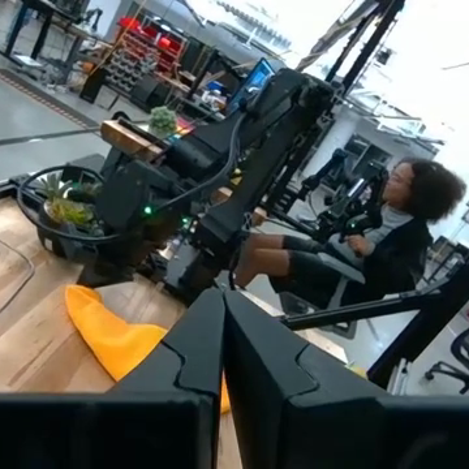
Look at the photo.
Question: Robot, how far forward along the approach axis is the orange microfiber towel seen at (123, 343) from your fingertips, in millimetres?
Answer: 348 mm or so.

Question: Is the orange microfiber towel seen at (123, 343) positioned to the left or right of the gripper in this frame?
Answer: Left, no doubt.

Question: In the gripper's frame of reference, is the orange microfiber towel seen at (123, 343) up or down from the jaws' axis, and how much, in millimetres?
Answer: Move the gripper 244 mm down.

